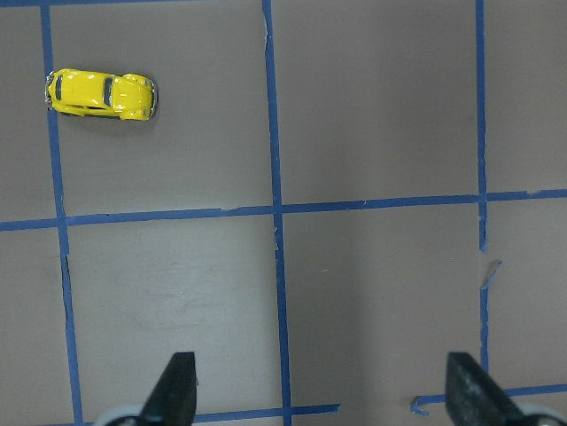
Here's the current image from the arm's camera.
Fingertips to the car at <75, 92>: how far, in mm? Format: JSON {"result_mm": 398}
